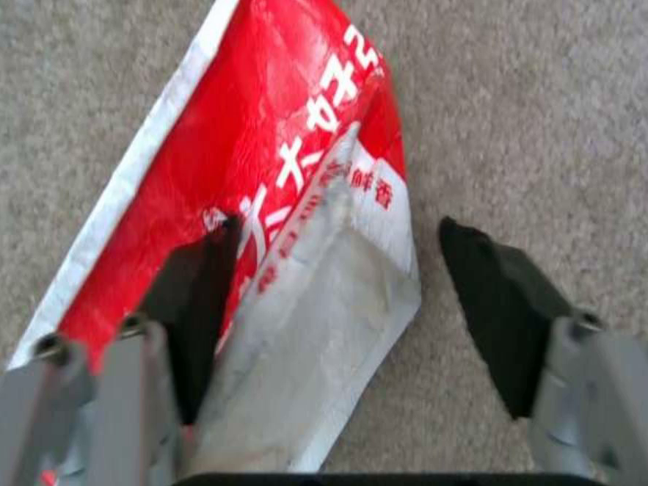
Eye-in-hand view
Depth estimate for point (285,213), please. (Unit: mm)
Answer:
125 millimeters
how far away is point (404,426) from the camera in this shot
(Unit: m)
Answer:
0.119 meters
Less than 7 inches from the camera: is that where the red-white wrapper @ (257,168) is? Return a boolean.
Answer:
true
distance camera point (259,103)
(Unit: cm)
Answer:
12.7 centimeters
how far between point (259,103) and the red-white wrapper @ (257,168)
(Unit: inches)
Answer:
0.7 inches
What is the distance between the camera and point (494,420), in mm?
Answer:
120 millimeters
